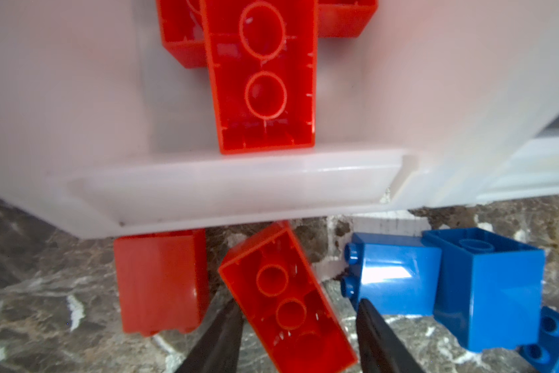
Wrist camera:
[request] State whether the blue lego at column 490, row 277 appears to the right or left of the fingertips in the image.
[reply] right
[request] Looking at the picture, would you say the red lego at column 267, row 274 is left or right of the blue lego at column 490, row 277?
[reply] left
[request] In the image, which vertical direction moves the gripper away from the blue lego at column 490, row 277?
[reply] down
